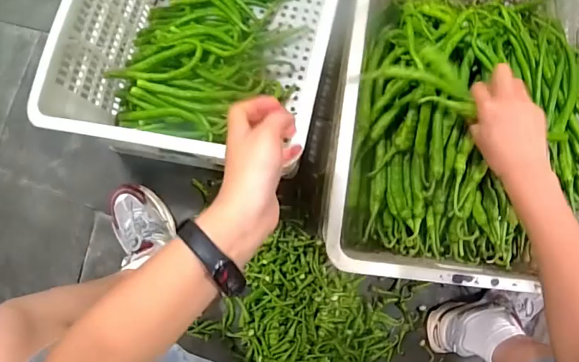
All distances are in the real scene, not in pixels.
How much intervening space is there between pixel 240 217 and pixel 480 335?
0.534m

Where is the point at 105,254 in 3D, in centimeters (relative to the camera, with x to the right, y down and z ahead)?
(-35.8, 13.2, 79.1)

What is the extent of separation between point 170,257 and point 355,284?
0.511 m

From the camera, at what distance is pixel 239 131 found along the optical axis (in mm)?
364

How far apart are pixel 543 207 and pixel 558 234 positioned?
3.0cm

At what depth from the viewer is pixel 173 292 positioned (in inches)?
11.72

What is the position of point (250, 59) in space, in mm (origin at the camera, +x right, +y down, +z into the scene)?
(-70, -211, 745)

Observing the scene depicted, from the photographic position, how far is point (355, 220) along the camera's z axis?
0.606 metres

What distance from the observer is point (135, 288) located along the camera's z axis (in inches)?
11.53

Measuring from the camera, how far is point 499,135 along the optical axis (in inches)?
15.39

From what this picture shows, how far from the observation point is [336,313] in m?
0.750

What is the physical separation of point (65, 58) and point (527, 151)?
1.975 ft

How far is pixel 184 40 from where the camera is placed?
27.81 inches

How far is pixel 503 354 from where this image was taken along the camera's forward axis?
1.942 ft

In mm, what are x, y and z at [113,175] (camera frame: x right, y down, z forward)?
(-342, -18, 808)

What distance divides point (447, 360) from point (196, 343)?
1.598 feet

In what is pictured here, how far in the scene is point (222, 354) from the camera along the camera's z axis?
770 mm

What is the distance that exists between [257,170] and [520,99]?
10.56 inches
